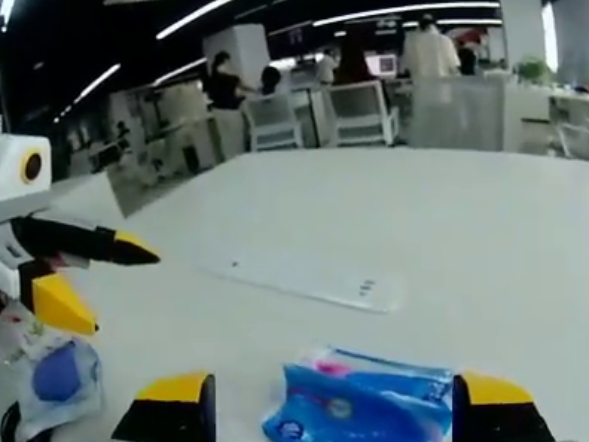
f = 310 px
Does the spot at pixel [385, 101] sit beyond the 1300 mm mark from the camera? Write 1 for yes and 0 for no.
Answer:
1
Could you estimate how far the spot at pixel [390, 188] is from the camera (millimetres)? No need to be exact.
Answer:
587
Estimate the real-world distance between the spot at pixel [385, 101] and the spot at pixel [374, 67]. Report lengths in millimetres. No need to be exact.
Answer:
902
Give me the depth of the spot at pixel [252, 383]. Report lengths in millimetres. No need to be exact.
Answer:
259
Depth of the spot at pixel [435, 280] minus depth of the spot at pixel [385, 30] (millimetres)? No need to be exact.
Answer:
-2375
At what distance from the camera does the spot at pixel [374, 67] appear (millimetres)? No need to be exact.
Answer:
2870
